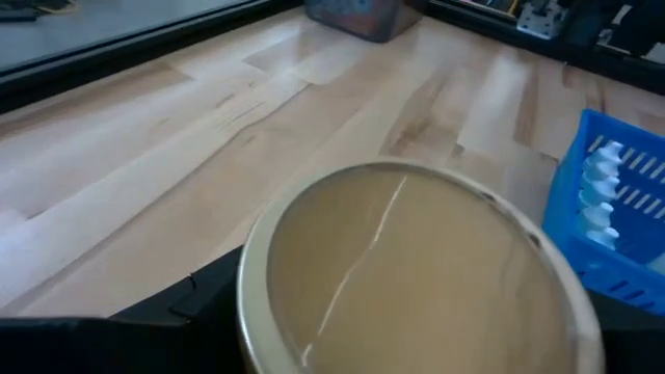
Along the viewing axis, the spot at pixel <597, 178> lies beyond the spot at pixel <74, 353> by 181 mm.
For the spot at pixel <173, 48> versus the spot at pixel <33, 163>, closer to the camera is the spot at pixel <33, 163>.
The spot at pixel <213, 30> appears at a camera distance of 358 mm.
